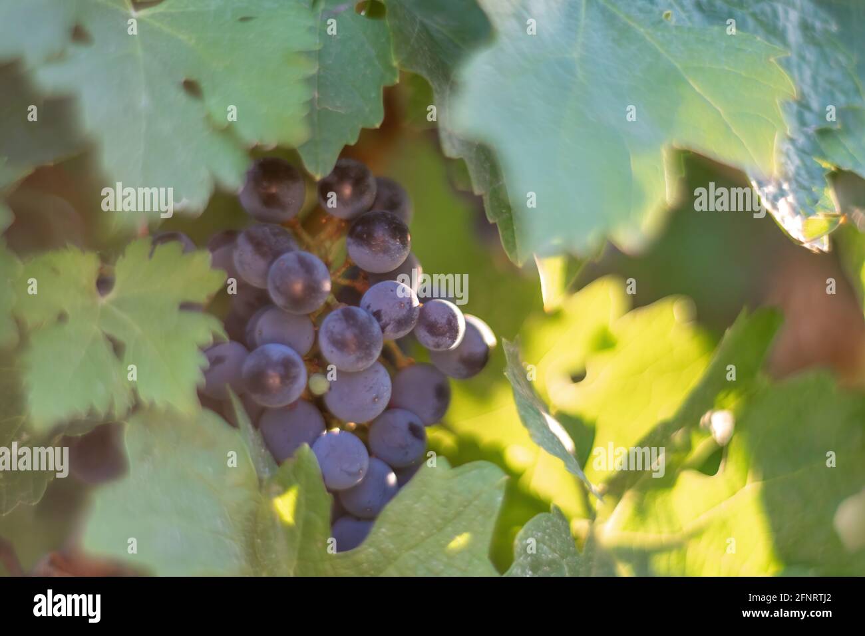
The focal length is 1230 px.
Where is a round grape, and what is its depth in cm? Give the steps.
Position in the image: (280, 330)
Opposite edges: (247, 324), (315, 336)
Span in pixels = sqrt((315 - 247)^2 + (336 - 324)^2) = 69 px
Real span ≈ 1.5 cm
Distance from the camera = focal length * real span / span in pixels = 1230 * 1.5 / 69 = 26.7 cm
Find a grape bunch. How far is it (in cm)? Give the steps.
Position in the image: (337, 334)
Opposite edges: (285, 161), (368, 531)
Span in pixels = sqrt((368 - 285)^2 + (531 - 161)^2) = 379 px
Real span ≈ 8.5 cm
Distance from the camera = focal length * real span / span in pixels = 1230 * 8.5 / 379 = 27.6 cm
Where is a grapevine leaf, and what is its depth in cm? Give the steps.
Position in the image: (117, 317)
Opposite edges: (23, 365), (222, 281)
Span in pixels = sqrt((222 - 23)^2 + (365 - 281)^2) = 216 px
Real span ≈ 4.4 cm
Distance from the camera = focal length * real span / span in pixels = 1230 * 4.4 / 216 = 25.1 cm
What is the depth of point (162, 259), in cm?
25.6
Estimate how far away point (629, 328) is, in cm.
32.5
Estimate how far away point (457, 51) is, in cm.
26.5
